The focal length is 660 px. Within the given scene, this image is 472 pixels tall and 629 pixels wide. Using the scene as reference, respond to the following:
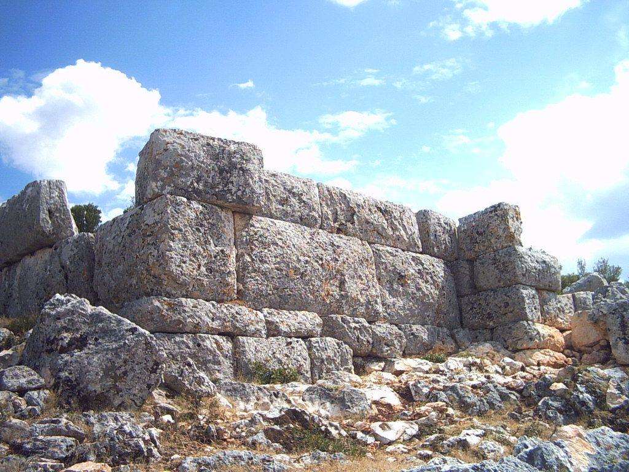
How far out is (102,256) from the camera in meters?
8.14

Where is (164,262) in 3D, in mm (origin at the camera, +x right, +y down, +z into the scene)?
(-1672, 299, 7406)

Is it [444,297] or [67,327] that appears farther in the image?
[444,297]

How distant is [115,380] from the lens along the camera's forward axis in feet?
19.4

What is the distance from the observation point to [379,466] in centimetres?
532

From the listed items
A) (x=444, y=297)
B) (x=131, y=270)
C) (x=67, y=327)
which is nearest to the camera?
(x=67, y=327)

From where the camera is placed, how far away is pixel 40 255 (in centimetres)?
886

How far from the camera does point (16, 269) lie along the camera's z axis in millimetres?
9211

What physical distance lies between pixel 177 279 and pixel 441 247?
5.63 meters

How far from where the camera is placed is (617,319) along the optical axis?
9.99m

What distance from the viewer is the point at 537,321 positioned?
11.2 m

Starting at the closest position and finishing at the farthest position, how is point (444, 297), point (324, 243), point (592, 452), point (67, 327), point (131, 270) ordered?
point (592, 452) → point (67, 327) → point (131, 270) → point (324, 243) → point (444, 297)

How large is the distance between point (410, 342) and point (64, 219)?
5336 millimetres

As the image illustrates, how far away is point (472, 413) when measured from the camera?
7250 millimetres

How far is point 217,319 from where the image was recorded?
7.58 meters

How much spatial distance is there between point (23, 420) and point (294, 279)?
4192 millimetres

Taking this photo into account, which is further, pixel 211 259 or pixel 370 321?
pixel 370 321

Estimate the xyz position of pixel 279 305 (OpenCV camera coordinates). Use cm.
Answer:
(-45, 89, 853)

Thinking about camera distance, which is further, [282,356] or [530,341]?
[530,341]

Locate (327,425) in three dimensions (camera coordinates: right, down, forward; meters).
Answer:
(0.11, 1.73, 6.03)

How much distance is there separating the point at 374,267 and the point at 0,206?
18.1ft

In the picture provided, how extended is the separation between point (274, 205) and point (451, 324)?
421cm

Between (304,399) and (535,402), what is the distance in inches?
108
